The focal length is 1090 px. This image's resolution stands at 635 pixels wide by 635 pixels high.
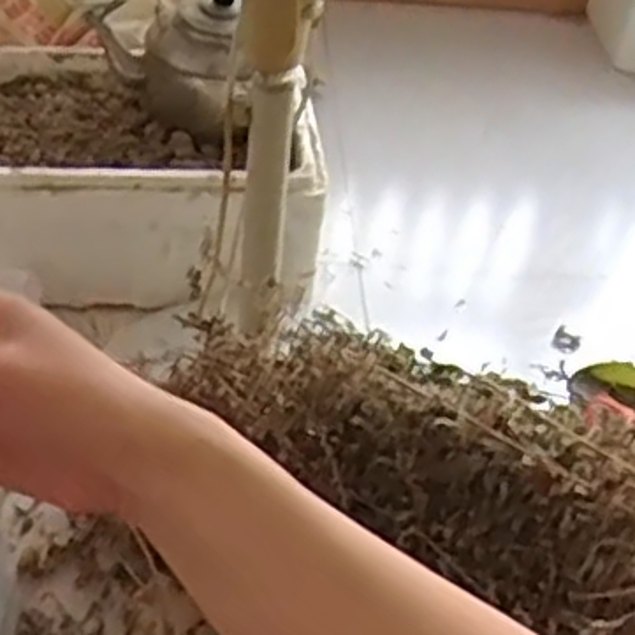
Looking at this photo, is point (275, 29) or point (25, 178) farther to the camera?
point (25, 178)

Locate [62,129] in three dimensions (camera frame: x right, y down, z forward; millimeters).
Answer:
(-325, -240, 1369)

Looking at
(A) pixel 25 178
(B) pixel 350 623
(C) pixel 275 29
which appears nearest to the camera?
(B) pixel 350 623

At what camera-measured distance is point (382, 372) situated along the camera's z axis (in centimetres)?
90.3

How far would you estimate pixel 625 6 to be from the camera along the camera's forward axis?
1.930 meters

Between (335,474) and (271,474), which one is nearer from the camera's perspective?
(271,474)

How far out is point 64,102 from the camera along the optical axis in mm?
1417

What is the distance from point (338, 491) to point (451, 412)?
117mm

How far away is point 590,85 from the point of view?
199.9cm

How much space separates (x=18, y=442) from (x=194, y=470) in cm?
7.1

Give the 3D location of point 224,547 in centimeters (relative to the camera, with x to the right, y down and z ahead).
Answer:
(-3.5, 8.6, 41.8)

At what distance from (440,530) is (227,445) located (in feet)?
1.823

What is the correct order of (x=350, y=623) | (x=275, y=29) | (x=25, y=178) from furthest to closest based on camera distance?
(x=25, y=178) → (x=275, y=29) → (x=350, y=623)

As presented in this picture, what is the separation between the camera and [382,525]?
0.944 m

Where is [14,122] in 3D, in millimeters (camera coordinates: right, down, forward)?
(-387, -250, 1372)

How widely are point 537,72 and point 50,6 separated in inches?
35.51

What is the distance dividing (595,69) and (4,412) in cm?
177.9

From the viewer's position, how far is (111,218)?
49.29 inches

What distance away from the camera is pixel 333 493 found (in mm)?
936

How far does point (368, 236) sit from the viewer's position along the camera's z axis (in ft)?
6.895

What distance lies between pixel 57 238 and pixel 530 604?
672 millimetres

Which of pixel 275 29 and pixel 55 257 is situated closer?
pixel 275 29

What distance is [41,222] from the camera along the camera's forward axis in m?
1.247
